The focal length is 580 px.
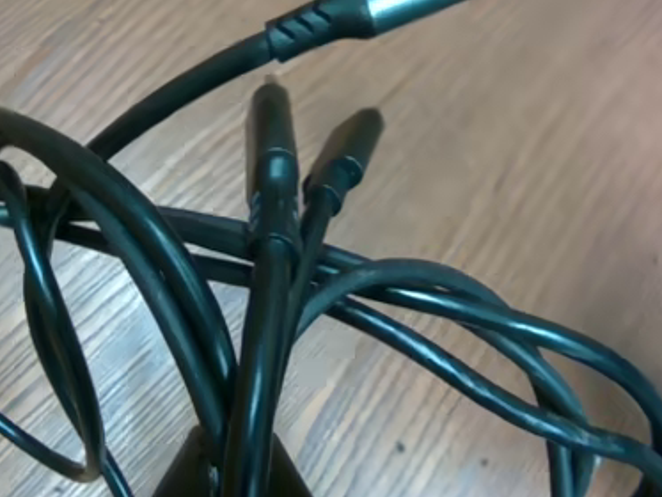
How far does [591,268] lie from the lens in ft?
1.332

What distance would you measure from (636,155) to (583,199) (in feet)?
0.192

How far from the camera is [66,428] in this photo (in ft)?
0.977

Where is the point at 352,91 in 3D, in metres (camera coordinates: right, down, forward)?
(0.013, -0.108, 0.403)

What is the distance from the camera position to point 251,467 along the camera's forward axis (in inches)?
2.80

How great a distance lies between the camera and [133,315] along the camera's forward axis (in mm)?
325

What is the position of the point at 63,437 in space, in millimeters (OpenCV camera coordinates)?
(-146, 104, 296)

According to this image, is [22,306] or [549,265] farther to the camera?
[549,265]

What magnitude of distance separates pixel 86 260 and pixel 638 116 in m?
0.399

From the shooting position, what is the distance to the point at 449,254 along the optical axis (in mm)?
385

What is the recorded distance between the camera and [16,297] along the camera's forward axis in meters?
0.310

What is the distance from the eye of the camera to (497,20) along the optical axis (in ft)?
1.477

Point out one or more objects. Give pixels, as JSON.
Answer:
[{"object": "cables", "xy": [119, 235]}]

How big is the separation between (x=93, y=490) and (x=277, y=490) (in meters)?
0.272

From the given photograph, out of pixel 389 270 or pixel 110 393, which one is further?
pixel 110 393

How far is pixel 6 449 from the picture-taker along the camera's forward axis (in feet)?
0.943

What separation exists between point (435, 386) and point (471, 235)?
0.101 metres

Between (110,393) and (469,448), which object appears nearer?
(110,393)
